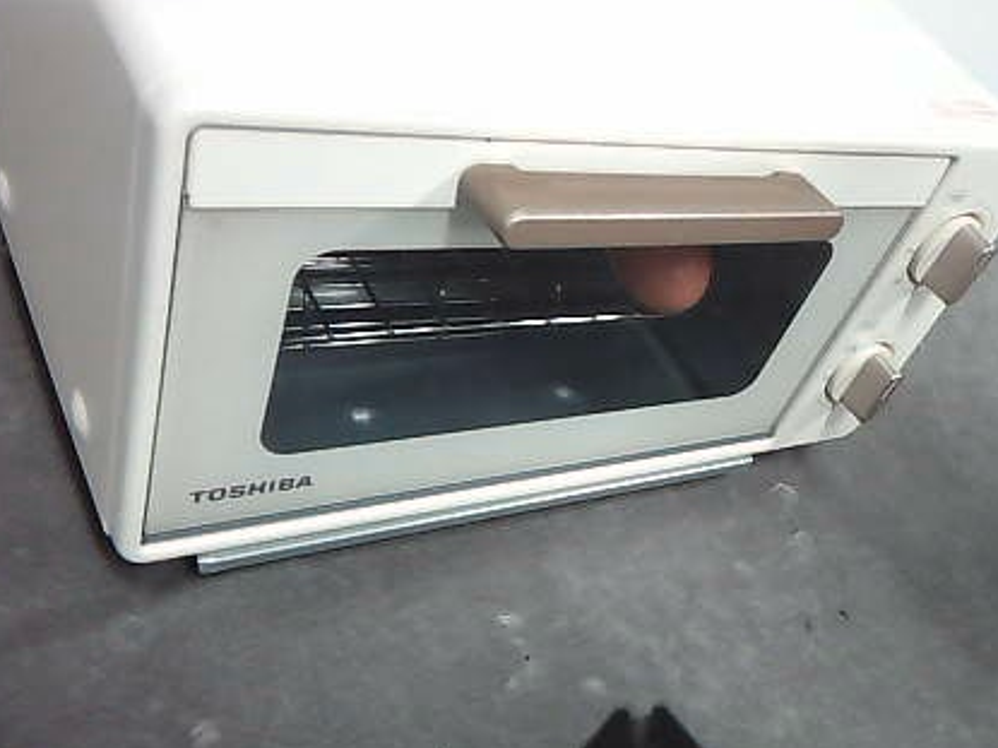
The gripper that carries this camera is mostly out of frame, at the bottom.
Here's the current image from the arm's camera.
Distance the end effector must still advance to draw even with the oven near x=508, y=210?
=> 20.3 cm.
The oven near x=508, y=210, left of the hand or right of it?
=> Left.
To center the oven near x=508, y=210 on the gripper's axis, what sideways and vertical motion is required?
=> Left: 3.8 cm and up: 3.4 cm.
